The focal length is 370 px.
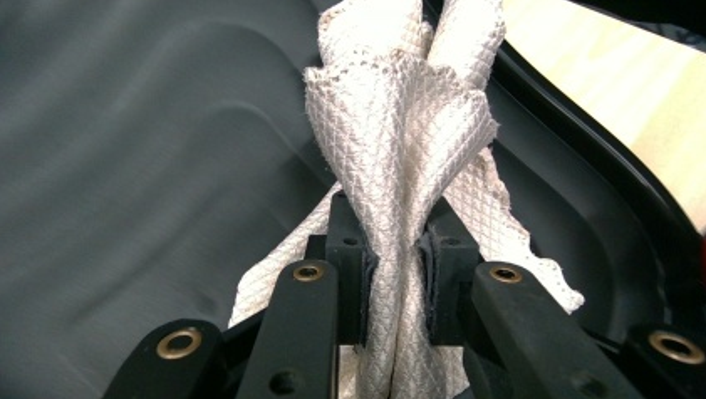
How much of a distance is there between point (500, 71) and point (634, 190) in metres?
0.07

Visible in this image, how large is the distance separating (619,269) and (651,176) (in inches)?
1.51

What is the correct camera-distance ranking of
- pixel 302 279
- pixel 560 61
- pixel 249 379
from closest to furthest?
pixel 249 379 < pixel 302 279 < pixel 560 61

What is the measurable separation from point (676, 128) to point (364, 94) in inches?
12.63

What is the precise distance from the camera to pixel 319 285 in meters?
0.07

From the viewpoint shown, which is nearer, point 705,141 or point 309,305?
point 309,305

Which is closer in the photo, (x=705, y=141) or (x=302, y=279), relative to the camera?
(x=302, y=279)

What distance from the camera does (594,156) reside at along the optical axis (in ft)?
0.45

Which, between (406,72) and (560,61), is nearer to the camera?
(406,72)

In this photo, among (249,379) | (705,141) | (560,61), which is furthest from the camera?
(560,61)

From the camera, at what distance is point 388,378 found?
8.6 cm

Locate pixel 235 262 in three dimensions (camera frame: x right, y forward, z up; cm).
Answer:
(-8.6, 26.6, -4.6)

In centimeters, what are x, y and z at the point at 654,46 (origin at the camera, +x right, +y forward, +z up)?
(26.4, 31.6, 13.4)

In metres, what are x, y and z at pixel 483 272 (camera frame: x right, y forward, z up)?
(0.026, 0.073, -0.015)

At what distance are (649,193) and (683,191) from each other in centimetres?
17.7

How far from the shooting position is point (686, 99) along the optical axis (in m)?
0.29

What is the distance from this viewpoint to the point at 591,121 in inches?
5.23

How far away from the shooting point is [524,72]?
130 mm

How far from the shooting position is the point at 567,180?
5.71 inches

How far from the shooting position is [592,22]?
0.33m

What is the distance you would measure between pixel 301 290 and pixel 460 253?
3.5cm

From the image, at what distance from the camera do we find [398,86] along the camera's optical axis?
81mm
